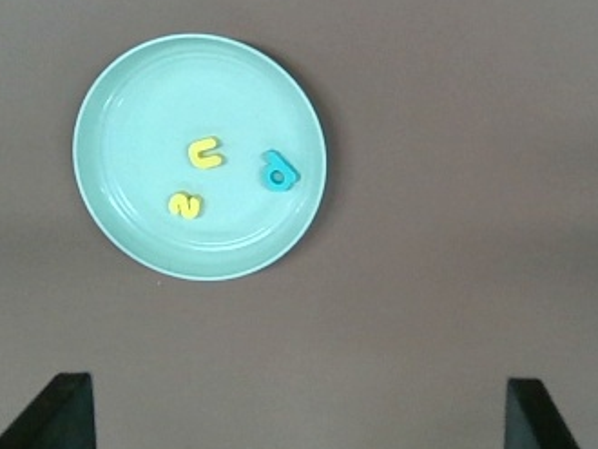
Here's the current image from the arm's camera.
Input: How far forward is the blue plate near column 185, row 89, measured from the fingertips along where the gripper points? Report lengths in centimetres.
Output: approximately 40.0cm
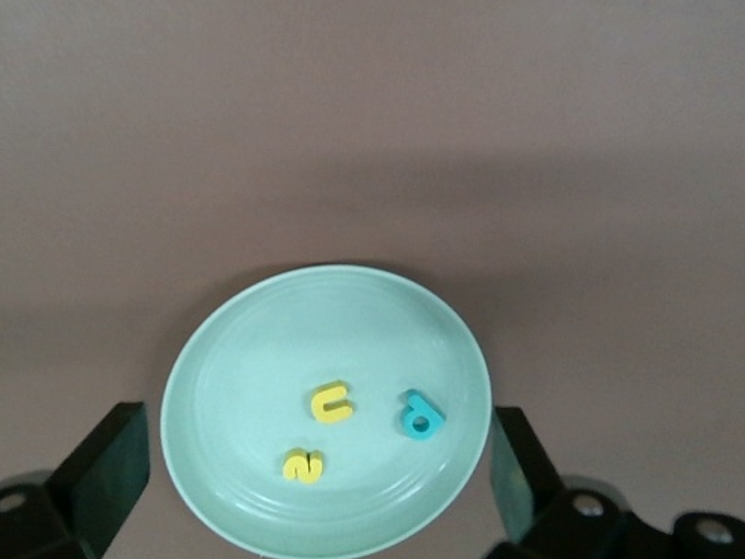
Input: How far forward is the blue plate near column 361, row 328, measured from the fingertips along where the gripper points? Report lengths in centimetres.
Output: approximately 19.6cm
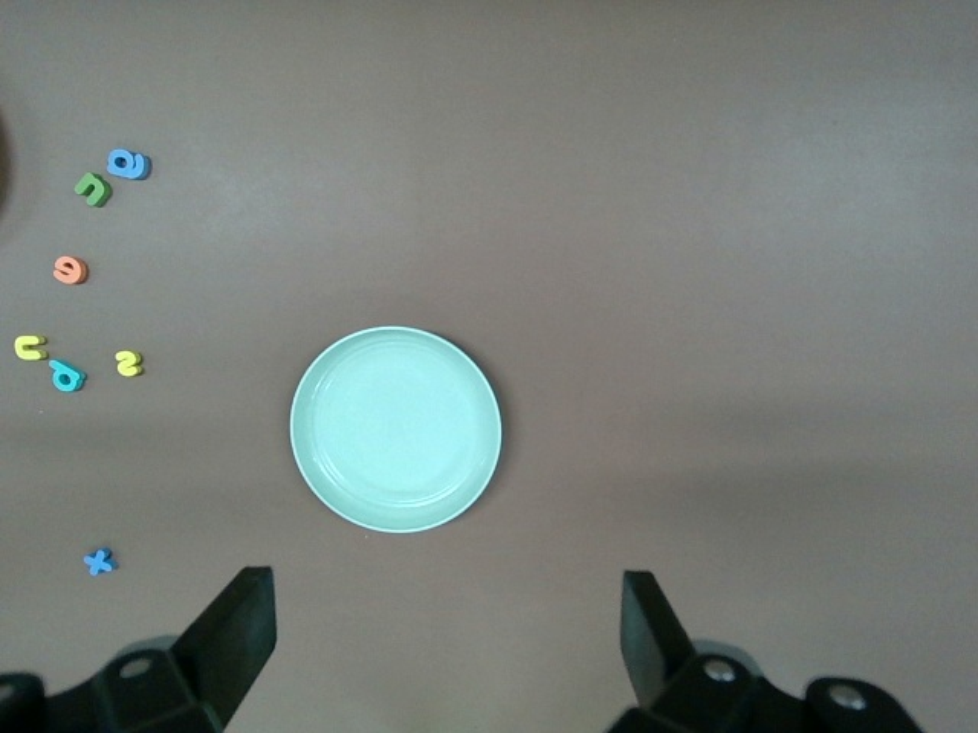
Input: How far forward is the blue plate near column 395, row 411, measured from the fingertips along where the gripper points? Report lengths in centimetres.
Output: approximately 40.9cm
